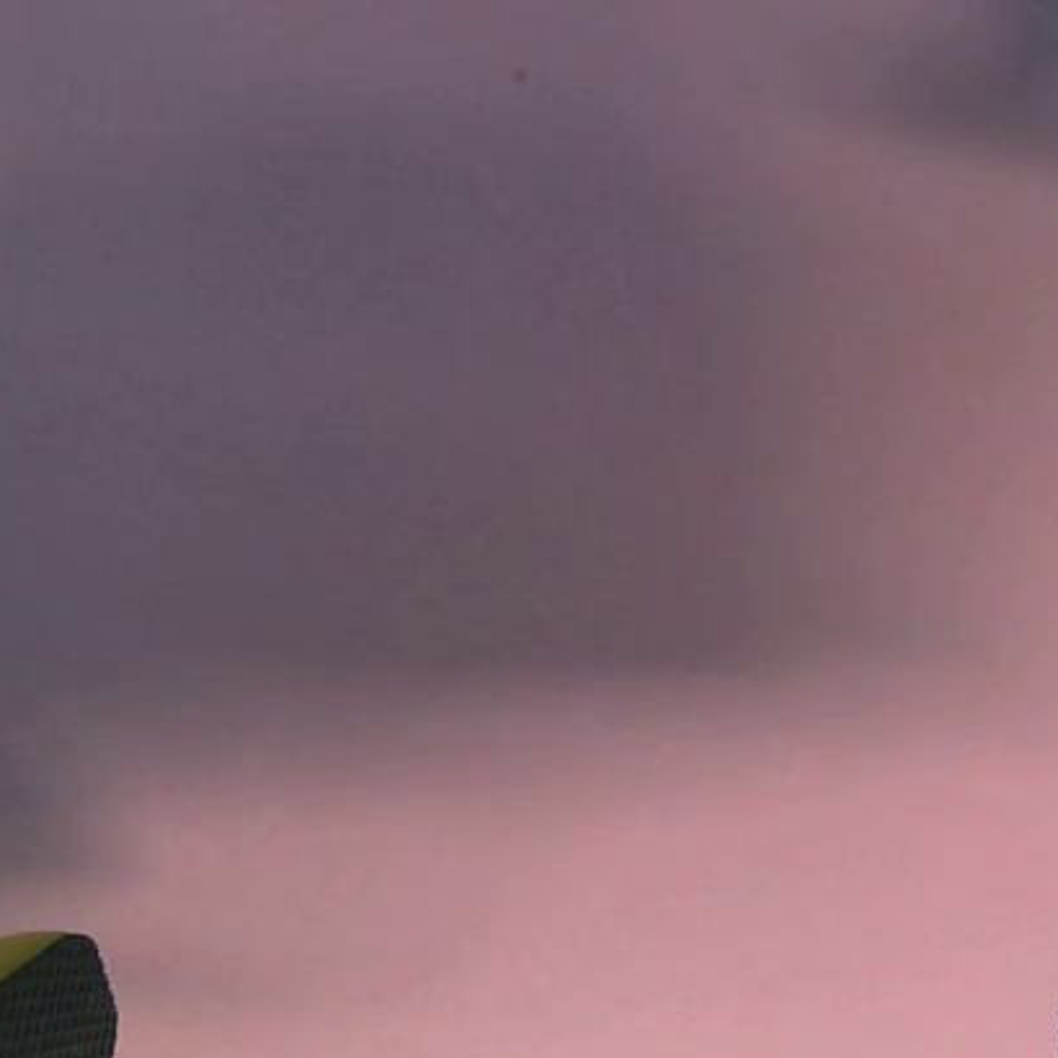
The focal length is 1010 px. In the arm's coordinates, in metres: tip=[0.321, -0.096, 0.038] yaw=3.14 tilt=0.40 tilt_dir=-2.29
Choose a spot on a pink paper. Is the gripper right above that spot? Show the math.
Pink paper: at (558, 543)
Going straight down, the gripper lands at: (525, 866)
Gap right in the picture ≈ 0.004 m
Gap up in the picture ≈ 0.038 m
Picture right, in the arm's axes = (cos(yaw), sin(yaw)) = (cos(3.14), sin(3.14)) = (-1.000, 0.002)
Picture up, in the arm's axes = (-sin(yaw), cos(yaw)) = (-0.002, -1.000)
Move = gap right × picture right + gap up × picture up = 0.004 × (-1.000, 0.002) + 0.038 × (-0.002, -1.000) = (-0.004, -0.038) m
Goal = tip + move = (0.321, -0.096) + (-0.004, -0.038) = (0.317, -0.134) m
Distance to move = √((-0.004)² + (-0.038)²) = 0.038 m
Lined up (within 0.02 m)? 0.038 ≥ 0.02, so no
